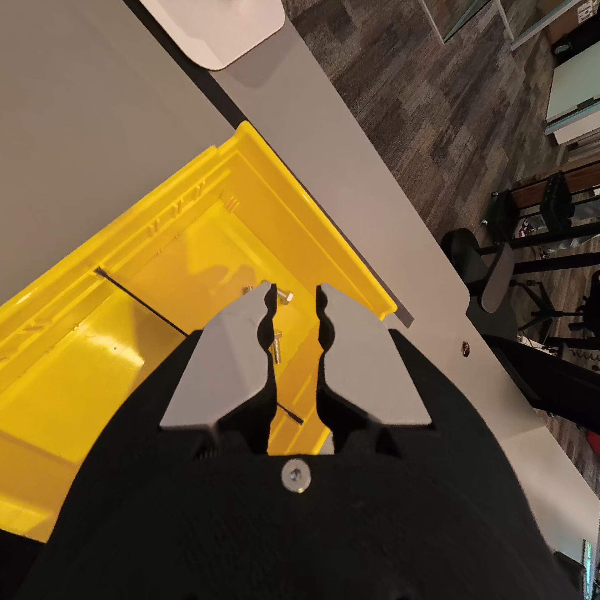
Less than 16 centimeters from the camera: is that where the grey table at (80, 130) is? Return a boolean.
False

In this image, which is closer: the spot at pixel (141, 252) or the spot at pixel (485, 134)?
The spot at pixel (141, 252)

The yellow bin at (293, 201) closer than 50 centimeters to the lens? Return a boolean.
True

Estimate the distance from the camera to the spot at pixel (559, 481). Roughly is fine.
80 centimeters

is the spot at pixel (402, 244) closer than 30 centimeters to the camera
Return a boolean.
False

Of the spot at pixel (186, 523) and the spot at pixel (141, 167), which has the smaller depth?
The spot at pixel (186, 523)

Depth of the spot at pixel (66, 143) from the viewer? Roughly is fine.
21 centimeters

